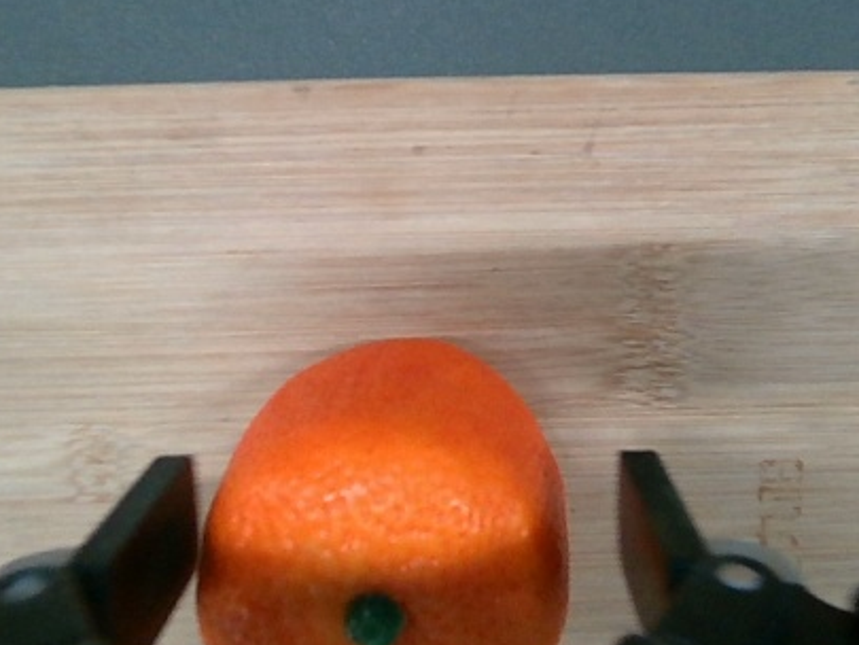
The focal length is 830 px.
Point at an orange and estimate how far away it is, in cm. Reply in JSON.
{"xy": [382, 535], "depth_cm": 12.3}
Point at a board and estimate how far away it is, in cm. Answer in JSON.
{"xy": [412, 217], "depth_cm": 17.3}
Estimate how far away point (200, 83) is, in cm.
17.1
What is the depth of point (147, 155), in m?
0.17
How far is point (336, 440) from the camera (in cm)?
13.2
